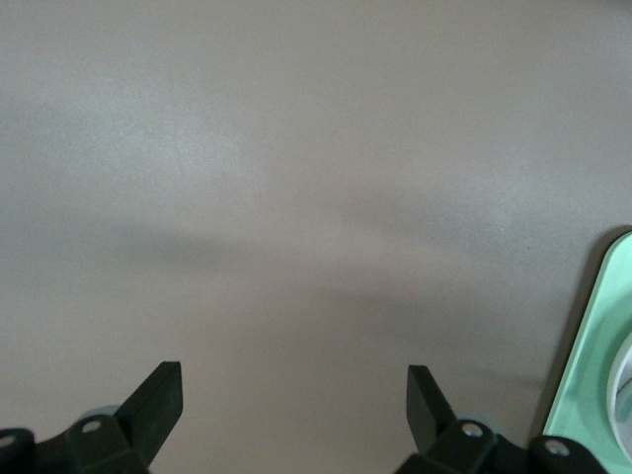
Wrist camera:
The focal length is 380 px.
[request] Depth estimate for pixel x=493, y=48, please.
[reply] Estimated at 30.3 cm.
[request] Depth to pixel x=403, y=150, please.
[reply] Around 31.5 cm.
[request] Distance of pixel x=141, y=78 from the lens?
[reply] 30.2 cm or so.
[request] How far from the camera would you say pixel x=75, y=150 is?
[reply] 31.0 cm.
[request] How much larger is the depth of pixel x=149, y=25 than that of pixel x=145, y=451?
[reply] Depth difference is 17.7 cm.
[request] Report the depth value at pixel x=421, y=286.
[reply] That's 33.4 cm.
